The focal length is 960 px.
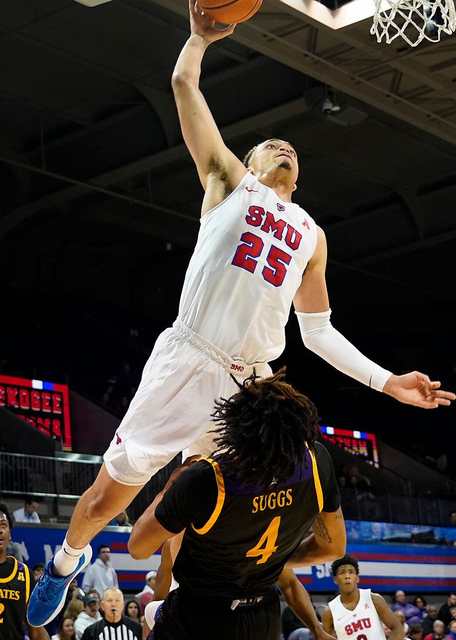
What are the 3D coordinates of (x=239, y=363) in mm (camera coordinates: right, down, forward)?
(47, 175, 3902)

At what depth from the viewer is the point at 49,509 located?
14.9 meters

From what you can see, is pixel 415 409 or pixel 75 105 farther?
pixel 415 409

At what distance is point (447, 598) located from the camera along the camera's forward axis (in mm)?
19232

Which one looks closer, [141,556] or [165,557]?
[141,556]

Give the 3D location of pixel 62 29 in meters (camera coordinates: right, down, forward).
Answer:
(-2.37, -4.14, 13.55)

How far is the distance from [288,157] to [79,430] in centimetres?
1586

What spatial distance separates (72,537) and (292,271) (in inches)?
56.5

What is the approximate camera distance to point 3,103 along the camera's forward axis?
1555 cm

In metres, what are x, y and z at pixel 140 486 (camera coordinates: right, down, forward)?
(-0.35, 0.67, 3.87)

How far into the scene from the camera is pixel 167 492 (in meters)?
3.41

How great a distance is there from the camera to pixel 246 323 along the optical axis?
3.91 m

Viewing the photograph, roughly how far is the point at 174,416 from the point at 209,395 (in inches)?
6.5

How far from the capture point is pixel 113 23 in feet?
44.1

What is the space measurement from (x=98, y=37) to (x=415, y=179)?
744 cm

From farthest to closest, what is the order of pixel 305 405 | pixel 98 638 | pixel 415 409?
1. pixel 415 409
2. pixel 98 638
3. pixel 305 405

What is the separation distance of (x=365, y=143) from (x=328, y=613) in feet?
35.0

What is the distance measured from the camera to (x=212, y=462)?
3.34 m

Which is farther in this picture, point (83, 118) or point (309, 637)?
point (83, 118)

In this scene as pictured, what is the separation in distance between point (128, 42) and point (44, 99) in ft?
7.12

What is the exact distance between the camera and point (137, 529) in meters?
3.49

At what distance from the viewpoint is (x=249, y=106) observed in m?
15.5

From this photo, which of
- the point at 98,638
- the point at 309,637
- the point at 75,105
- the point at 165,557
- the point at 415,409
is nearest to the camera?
the point at 165,557
